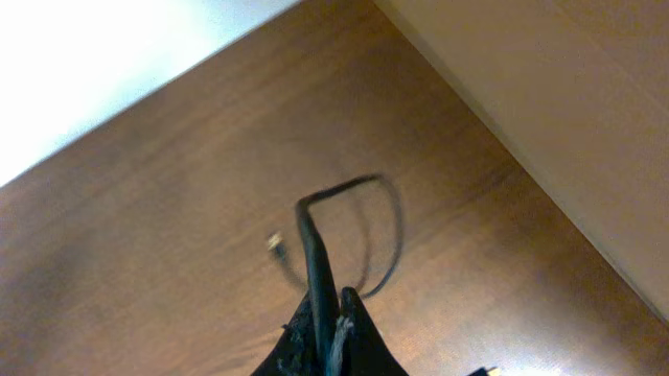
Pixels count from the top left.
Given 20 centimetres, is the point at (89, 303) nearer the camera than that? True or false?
false
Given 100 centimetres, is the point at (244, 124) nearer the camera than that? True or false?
true
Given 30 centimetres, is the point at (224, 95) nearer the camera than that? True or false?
false
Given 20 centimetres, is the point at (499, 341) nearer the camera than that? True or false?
false
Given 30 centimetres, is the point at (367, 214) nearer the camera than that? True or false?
false
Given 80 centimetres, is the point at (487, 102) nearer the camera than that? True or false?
true
